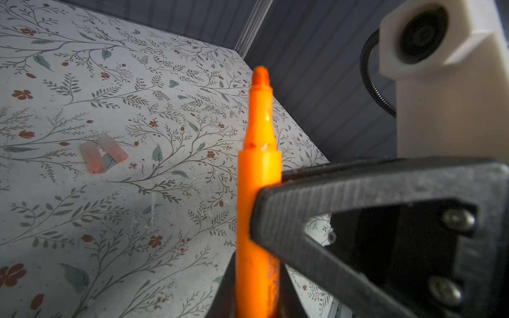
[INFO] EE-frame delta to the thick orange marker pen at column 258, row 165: right 0.2 centimeters, up 6.2 centimeters and back 1.4 centimeters
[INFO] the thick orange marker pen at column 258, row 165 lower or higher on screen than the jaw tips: higher
